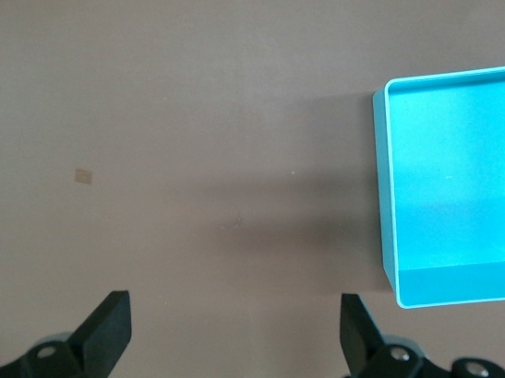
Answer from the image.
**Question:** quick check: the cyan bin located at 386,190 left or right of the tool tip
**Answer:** For the cyan bin located at 386,190, it's right.

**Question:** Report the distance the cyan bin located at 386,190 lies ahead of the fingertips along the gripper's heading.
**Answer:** About 35.1 cm, forward only.

